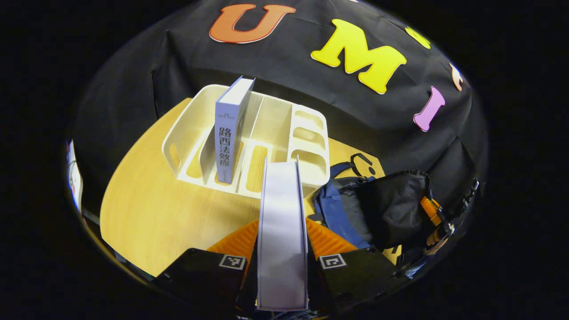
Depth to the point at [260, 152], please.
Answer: 42.4 centimetres
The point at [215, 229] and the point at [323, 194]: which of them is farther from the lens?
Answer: the point at [323, 194]
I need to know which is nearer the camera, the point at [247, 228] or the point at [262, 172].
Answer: the point at [247, 228]
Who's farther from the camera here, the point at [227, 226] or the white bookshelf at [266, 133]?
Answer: the white bookshelf at [266, 133]
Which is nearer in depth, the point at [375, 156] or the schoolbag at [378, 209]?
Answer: the schoolbag at [378, 209]
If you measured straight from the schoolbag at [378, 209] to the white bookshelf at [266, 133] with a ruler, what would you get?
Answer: 45.1 centimetres
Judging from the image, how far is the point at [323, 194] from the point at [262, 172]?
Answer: 18.3 centimetres
